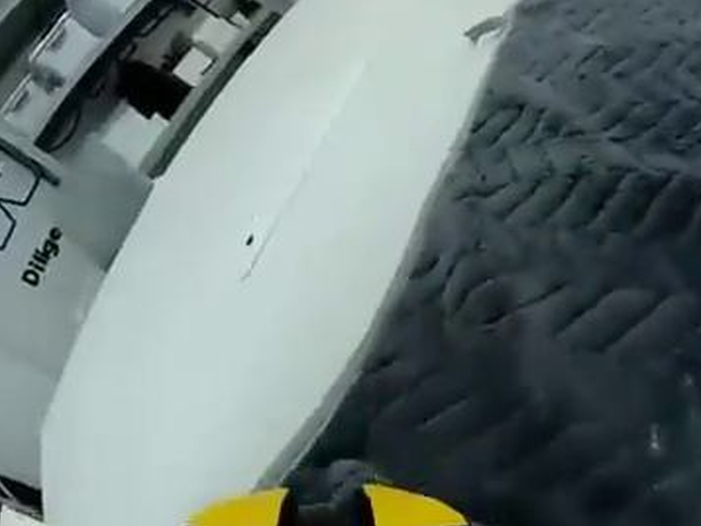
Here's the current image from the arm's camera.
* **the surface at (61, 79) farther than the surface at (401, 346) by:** 1283 millimeters.
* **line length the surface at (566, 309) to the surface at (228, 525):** 119 millimeters.
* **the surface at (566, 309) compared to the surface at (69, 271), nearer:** The surface at (566, 309).
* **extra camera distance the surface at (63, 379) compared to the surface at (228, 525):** 538 millimeters.
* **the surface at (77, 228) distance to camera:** 1443 millimeters.
